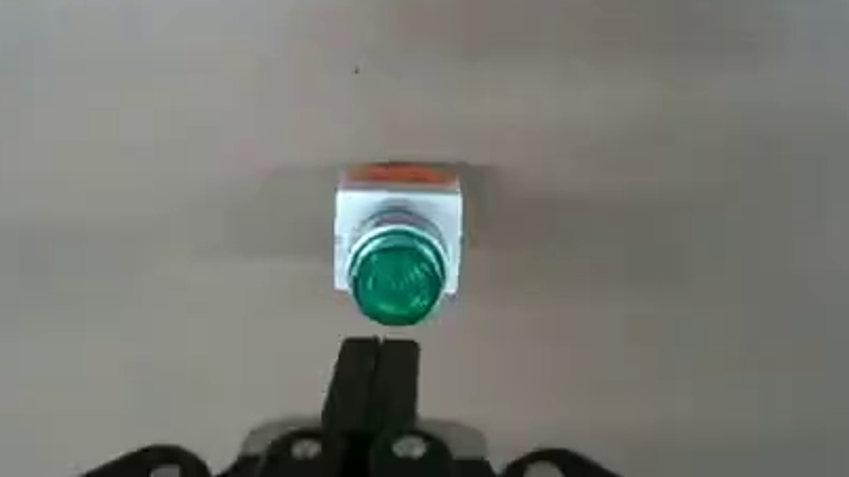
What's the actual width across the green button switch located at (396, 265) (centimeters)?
2.4
